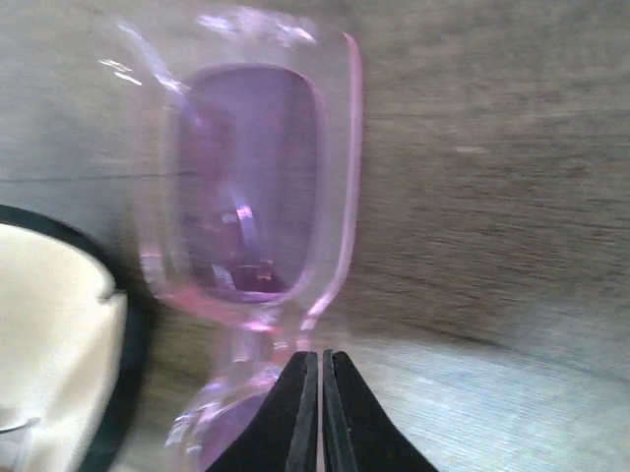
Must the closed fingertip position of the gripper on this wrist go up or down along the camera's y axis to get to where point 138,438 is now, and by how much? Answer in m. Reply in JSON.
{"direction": "down", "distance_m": 0.056}

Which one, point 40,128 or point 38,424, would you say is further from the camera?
point 38,424

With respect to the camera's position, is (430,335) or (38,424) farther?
(38,424)

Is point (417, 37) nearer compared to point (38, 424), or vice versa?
point (417, 37)

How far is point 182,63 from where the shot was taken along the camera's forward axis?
0.10 metres

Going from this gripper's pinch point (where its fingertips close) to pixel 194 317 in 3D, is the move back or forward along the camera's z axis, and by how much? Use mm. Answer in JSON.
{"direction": "forward", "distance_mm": 36}

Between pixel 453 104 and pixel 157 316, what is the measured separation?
12.0cm

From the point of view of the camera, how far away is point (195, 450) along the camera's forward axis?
152mm

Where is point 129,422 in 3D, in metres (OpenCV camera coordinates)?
(-0.048, 0.049, 0.100)

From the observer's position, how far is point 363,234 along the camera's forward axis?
3.74 inches

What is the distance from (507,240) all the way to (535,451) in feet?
0.18

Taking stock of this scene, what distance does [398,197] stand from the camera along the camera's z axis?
0.09 metres

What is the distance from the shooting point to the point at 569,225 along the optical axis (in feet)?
0.25

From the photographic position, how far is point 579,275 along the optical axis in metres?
0.08

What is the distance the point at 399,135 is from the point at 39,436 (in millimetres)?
224

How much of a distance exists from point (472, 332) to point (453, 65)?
2.34 inches

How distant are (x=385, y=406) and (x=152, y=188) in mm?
97

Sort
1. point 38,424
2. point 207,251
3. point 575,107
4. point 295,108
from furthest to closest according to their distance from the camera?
point 38,424 > point 207,251 > point 295,108 > point 575,107

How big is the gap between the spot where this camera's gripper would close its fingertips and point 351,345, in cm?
1.5

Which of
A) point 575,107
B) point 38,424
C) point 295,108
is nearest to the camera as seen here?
point 575,107

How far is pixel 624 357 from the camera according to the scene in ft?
0.26

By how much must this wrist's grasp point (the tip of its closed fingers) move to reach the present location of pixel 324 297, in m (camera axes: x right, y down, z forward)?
(0.001, -0.018, 0.010)

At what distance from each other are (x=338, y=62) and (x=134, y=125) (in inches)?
2.71

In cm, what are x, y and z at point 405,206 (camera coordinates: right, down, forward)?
(2.1, -0.7, 8.9)

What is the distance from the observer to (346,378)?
77mm

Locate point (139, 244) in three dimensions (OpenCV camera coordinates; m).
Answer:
(-0.060, 0.003, 0.133)

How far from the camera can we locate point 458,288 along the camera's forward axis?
0.291 feet
